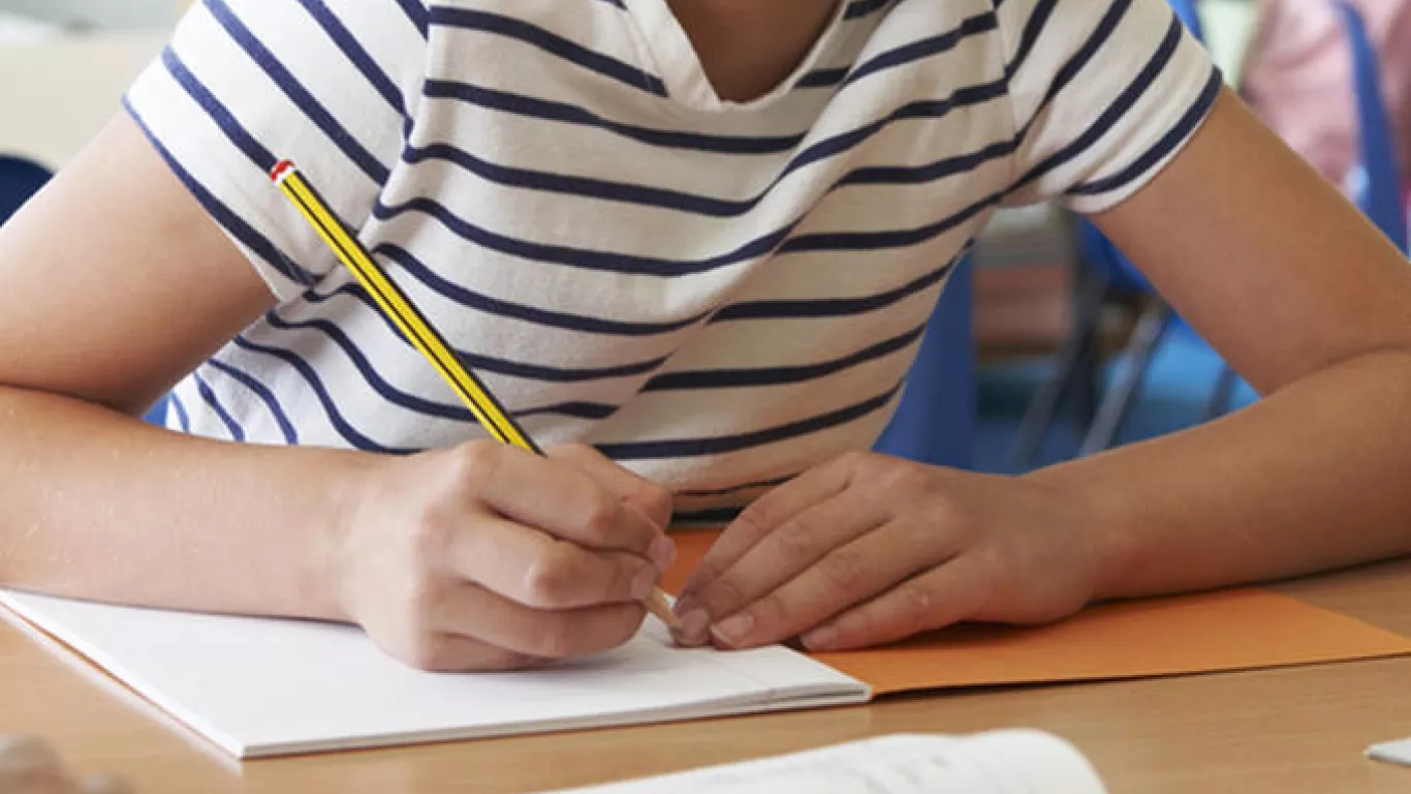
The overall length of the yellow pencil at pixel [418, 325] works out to 18 cm.
